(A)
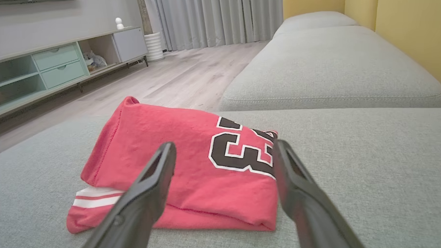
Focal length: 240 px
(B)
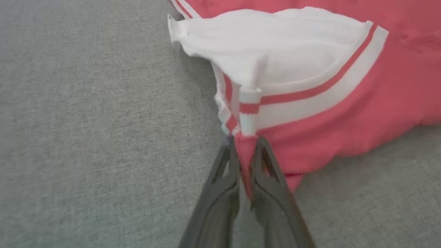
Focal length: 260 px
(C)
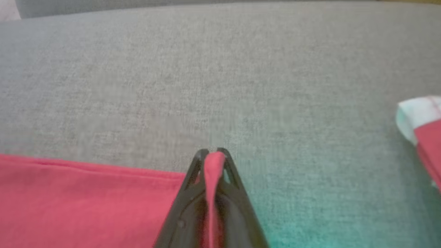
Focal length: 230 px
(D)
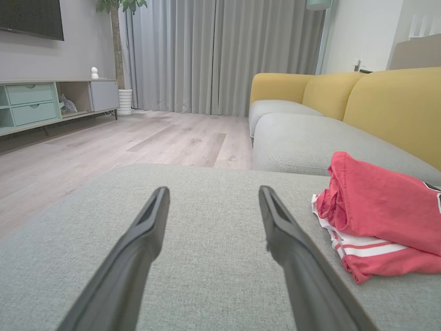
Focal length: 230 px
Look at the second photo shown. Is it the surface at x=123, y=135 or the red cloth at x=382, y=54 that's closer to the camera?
The surface at x=123, y=135.
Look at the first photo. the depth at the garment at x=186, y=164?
248 mm.
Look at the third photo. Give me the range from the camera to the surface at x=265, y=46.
154 mm.
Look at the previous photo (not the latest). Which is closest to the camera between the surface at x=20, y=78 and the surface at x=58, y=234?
The surface at x=58, y=234.
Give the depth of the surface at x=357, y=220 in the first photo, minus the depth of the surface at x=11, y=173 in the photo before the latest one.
98 mm.
